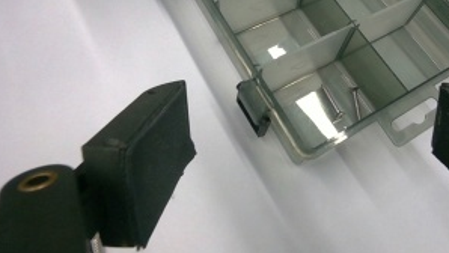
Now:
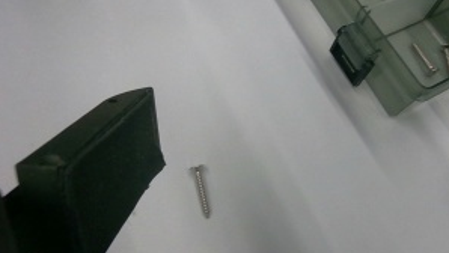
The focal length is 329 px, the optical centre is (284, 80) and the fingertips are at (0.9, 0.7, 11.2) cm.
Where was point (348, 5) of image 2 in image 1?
[244, 61]
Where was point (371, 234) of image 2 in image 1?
out of view
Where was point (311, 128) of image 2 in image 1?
[215, 183]
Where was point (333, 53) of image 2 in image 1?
[239, 104]
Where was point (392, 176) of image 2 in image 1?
[295, 227]
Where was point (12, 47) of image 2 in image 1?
out of view
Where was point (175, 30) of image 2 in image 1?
[83, 86]
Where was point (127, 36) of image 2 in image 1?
[31, 96]
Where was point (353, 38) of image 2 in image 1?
[249, 95]
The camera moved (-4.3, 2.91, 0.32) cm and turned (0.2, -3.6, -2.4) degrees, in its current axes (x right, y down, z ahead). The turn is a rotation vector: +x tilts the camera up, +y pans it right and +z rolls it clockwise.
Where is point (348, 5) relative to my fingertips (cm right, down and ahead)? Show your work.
Match in image 1: (244, 61)
Lens distortion: small
Without the rotation = (244, 61) rotated by (-0.2, 3.6, 2.4) degrees = (266, 61)
Disparity in x = 266 − 348 = -82 px
Pixels from centre = 266 − 284 = -18 px
Depth = (focal length × move right − pixels from centre × move ahead) ÷ disparity = (329 × (-4.3) − (-18) × 0.32) ÷ (-82) = (-1414.7 − (-5.76)) ÷ (-82) = -1408.94 ÷ (-82) = 17.2 cm
Right of the camera = (x − centre x) × depth ÷ focal length = (348 − 284) × 17.2 ÷ 329 = 3.3 cm
Down from the camera = (y − centre y) × depth ÷ focal length = (5 − 80) × 17.2 ÷ 329 = -3.9 cm
From the fingertips = (right, down, depth) − fingertips = (3.3, -3.9, 17.2) − (0.9, 0.7, 11.2) = (2.4, -4.6, 6.0) cm
If I closed now, would that point be between the fingertips? no
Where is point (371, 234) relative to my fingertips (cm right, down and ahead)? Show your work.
Match in image 1: out of view, so can't triangulate
Estimated depth ≈ 15.8 cm
Right of the camera = (x − centre x) × depth ÷ focal length = (371 − 284) × 15.8 ÷ 329 = 4.2 cm
Down from the camera = (y − centre y) × depth ÷ focal length = (234 − 80) × 15.8 ÷ 329 = 7.4 cm
From the fingertips = (right, down, depth) − fingertips = (4.2, 7.4, 15.8) − (0.9, 0.7, 11.2) = (3.3, 6.7, 4.6) cm
If I closed now, would that point be between the fingertips? no
